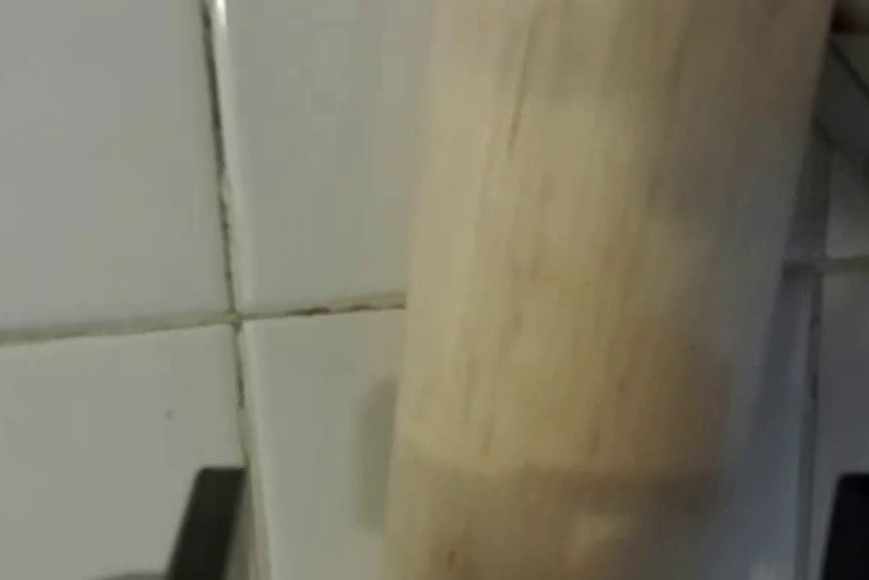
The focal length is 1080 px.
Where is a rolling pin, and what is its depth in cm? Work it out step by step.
Position in the image: (593, 222)
Endpoints: (409, 271), (769, 315)
Apparent span = sqrt((769 - 409)^2 + (315 - 271)^2) = 363 px
True span: about 5.4 cm
Distance from the camera = focal length * true span / apparent span = 1080 * 5.4 / 363 = 16.1 cm
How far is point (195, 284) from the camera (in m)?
0.201
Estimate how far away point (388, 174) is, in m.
0.198
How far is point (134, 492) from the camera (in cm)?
21.2
